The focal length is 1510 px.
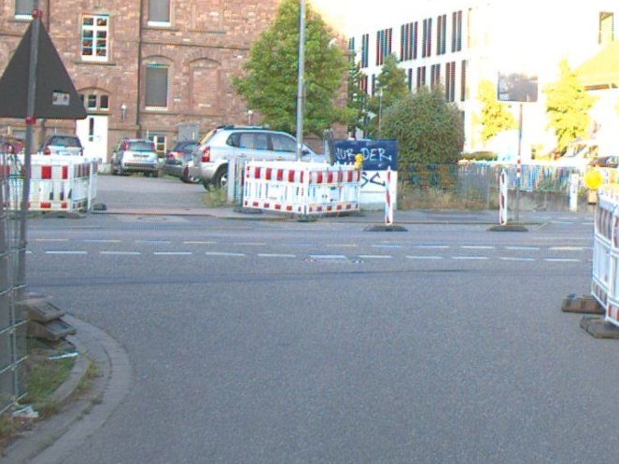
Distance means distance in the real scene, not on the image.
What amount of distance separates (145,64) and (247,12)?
551 centimetres

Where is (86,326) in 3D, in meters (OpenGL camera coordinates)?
(-2.00, -0.80, -13.89)

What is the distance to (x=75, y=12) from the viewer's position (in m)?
70.6

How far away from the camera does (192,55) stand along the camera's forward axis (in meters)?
72.6

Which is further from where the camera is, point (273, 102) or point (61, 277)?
point (273, 102)

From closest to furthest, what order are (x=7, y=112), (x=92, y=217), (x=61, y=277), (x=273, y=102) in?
(x=61, y=277) → (x=92, y=217) → (x=273, y=102) → (x=7, y=112)

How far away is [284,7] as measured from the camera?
66.2 metres

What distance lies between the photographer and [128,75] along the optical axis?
71342 millimetres

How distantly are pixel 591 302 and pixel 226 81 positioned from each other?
58.9 metres

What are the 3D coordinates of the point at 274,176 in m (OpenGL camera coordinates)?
(-0.75, 1.17, -33.61)

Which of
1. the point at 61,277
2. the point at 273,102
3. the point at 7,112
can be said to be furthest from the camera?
the point at 7,112

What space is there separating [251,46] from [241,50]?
557 mm

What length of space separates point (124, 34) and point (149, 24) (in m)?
1.53

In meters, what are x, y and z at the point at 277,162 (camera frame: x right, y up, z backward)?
(-0.81, 1.73, -39.72)

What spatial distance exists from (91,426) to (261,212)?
80.8ft

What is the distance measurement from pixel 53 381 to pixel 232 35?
209ft

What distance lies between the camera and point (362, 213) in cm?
3645

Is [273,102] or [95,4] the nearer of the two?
[273,102]

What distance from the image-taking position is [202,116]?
240 ft

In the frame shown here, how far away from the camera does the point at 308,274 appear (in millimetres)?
18666

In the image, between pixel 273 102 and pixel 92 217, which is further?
pixel 273 102

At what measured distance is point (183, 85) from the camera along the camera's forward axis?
7261 cm

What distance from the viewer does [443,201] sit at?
37595 millimetres
